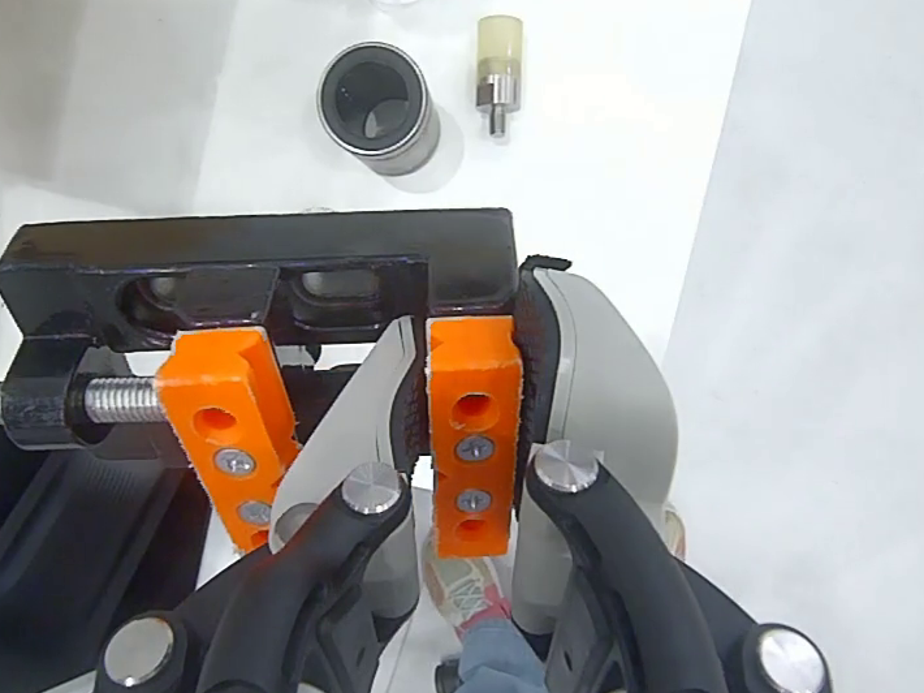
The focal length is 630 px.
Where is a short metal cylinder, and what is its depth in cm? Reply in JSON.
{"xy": [379, 106], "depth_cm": 32.7}
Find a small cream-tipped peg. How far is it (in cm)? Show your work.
Location: (496, 68)
Opposite edges: (497, 137), (500, 16)
Apparent size = √((500 − 497)² + (137 − 16)²) = 121 px
Real size ≈ 6.7 cm
Distance from the camera = focal length × real size / apparent size = 630 × 6.7 / 121 = 34.9 cm
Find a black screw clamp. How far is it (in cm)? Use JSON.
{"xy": [262, 259], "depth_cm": 11.9}
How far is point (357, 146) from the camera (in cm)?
29.4
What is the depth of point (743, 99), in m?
0.955
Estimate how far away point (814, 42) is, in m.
0.947
